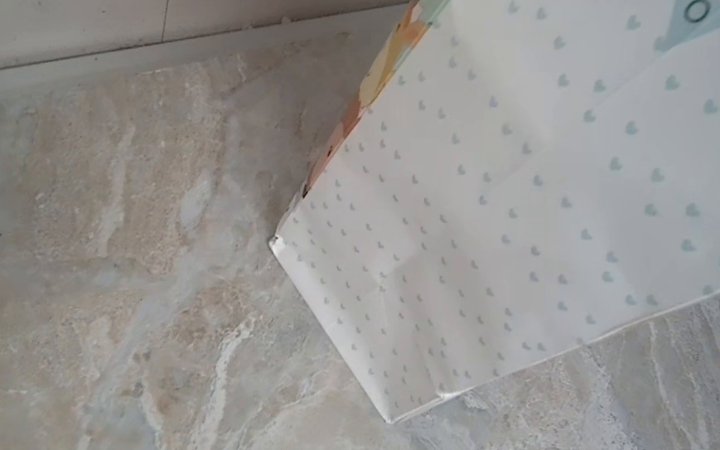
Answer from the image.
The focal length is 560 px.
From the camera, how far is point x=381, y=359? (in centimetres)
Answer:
28.5 cm
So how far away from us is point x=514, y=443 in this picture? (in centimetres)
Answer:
32.9 cm
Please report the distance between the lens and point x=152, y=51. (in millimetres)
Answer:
335 mm
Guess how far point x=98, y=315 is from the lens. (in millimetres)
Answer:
256 mm
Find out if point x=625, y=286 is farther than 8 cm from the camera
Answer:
Yes
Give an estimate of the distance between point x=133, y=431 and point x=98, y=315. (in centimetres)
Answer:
5.3 cm
